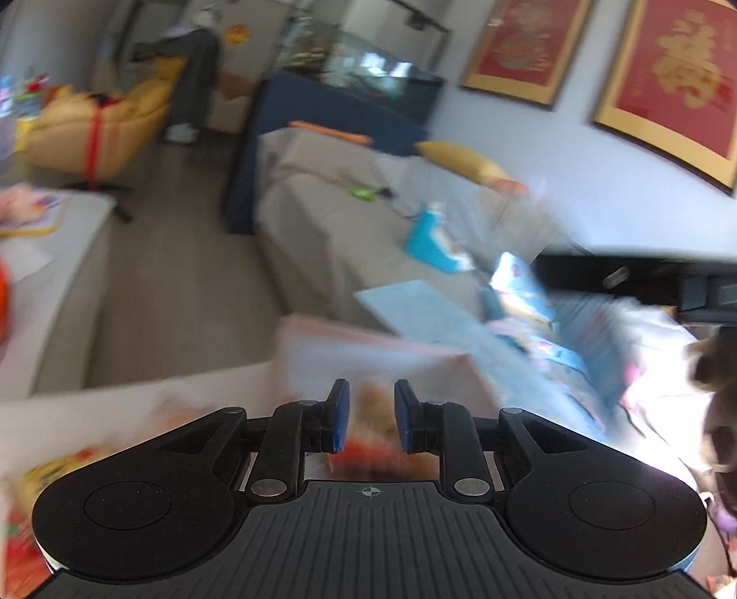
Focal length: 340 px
Does the camera see the beige sofa at (332, 216) from a shorter distance than pixel (449, 96)? Yes or no?
=> yes
Give me the depth of the blue cabinet at (341, 120). In m, please.
=> 1.58
Give me the range from the camera to pixel (259, 260). In m, please.
=> 1.59
In terms of depth, which comes first from the camera: pixel (627, 349) or pixel (311, 108)?
=> pixel (627, 349)
